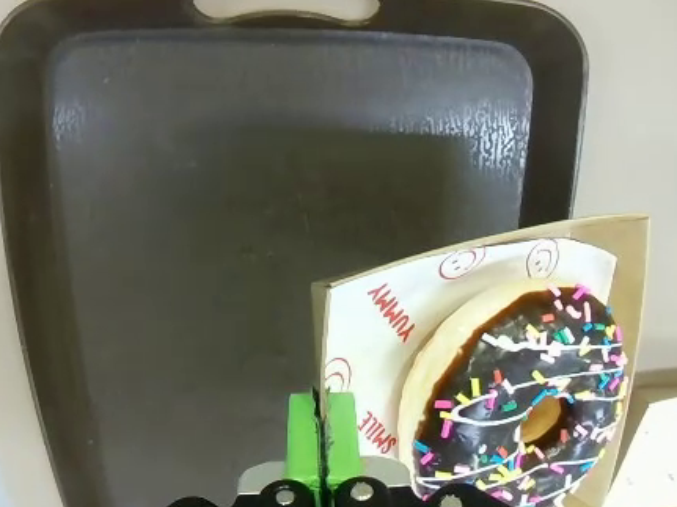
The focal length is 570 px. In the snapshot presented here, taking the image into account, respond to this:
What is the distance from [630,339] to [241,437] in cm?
23.5

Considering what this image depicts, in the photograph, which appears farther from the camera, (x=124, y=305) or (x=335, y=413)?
(x=124, y=305)

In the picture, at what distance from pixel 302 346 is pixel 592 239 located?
0.184 metres

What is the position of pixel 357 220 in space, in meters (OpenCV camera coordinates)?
(0.010, -0.017, 0.291)

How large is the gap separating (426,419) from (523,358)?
3.4cm

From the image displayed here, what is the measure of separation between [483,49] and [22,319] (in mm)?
280

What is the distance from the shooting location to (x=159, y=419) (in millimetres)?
327

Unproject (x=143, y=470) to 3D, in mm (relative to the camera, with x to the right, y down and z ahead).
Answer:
(-127, 143, 340)

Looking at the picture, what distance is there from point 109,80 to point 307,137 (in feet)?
0.345

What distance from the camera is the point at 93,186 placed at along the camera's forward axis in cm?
27.9

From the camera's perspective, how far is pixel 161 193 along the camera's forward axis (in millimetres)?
282

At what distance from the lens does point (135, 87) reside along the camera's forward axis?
0.864 ft

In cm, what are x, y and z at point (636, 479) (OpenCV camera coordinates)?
(23.0, 17.3, 37.1)

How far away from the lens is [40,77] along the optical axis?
0.836 ft

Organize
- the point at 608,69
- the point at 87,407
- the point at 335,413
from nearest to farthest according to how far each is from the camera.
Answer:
the point at 335,413 → the point at 608,69 → the point at 87,407

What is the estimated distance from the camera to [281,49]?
261 mm

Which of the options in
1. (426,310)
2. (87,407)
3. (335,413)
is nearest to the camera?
(335,413)

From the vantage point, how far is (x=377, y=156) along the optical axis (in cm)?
28.0

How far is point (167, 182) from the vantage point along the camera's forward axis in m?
0.280

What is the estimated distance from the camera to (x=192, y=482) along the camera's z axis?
13.55 inches

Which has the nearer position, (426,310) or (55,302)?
(426,310)

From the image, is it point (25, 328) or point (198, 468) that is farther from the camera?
point (198, 468)
